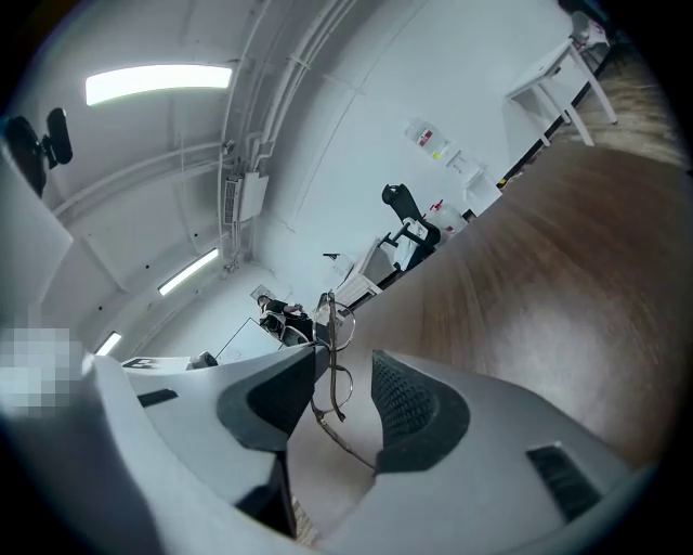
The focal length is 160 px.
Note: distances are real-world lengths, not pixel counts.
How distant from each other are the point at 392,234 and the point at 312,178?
1.548 m

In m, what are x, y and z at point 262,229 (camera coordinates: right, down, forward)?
(-1.880, -0.999, 3.561)

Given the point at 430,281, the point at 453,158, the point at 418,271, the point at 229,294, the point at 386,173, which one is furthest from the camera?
the point at 229,294

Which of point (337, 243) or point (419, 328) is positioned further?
point (337, 243)

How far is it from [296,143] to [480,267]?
2.888 meters

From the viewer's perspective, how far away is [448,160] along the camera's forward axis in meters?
1.359

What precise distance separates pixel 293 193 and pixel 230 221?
1.244 m

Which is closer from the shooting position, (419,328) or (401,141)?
(419,328)

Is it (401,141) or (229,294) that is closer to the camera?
(401,141)

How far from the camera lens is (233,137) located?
5.645 ft

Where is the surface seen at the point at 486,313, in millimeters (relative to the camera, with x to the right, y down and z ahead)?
(258, 75, 234)

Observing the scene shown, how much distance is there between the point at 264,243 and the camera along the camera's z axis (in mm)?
3821

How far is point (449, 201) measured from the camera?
5.873 ft

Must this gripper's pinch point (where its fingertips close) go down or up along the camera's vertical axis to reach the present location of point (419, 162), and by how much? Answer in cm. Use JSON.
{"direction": "up", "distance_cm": 139.8}

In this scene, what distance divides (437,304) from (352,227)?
2.391 meters

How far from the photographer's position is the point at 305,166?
2.306 m

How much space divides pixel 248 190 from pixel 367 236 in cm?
208.9

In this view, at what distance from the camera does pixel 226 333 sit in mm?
3096

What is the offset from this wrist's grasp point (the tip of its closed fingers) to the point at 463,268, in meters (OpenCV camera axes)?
(0.314, -0.062, 0.255)

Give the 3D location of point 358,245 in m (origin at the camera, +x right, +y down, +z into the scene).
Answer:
(0.274, -0.451, 2.766)

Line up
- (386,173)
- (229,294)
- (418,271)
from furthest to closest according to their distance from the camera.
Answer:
(229,294), (386,173), (418,271)

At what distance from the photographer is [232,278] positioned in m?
3.782

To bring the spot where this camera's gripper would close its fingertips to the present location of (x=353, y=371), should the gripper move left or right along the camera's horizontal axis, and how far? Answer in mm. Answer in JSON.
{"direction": "right", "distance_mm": 43}

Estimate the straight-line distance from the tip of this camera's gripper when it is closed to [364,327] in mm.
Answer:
602

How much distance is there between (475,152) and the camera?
132.5 cm

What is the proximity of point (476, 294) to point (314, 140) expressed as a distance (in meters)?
2.708

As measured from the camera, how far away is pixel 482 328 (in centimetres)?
22.5
